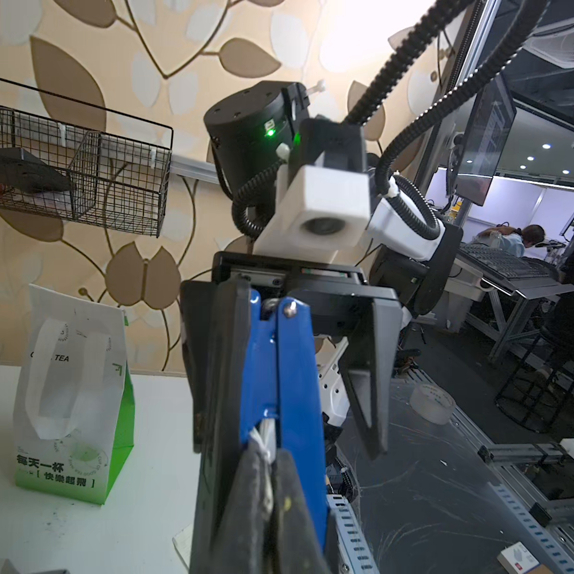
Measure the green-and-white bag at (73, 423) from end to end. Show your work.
Physical size ≈ 25.3 cm
Opposite edges: (64, 495), (89, 301)
Apparent size = sqrt((89 - 64)^2 + (495 - 301)^2) = 196 px
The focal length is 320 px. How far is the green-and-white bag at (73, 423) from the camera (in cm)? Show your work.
Depth = focal length * physical size / apparent size = 320 * 25.3 / 196 = 41.3 cm
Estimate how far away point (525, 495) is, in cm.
64.1
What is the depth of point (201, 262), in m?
0.697
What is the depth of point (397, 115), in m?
0.664
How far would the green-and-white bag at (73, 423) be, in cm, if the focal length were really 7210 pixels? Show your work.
Depth = focal length * physical size / apparent size = 7210 * 25.3 / 196 = 930.7 cm
